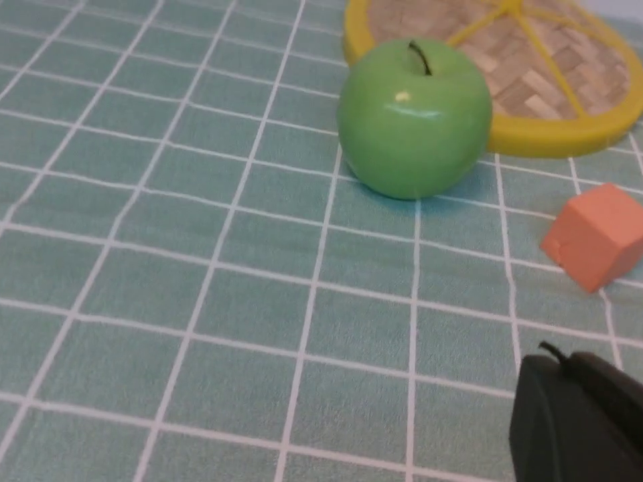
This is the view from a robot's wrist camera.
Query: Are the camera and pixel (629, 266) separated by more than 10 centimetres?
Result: Yes
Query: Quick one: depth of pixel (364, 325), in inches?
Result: 10.6 inches
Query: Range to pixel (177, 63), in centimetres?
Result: 39.4 centimetres
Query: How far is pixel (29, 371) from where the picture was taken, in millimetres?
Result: 230 millimetres
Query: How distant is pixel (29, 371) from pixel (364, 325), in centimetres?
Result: 13.6 centimetres
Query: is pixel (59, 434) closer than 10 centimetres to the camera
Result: No
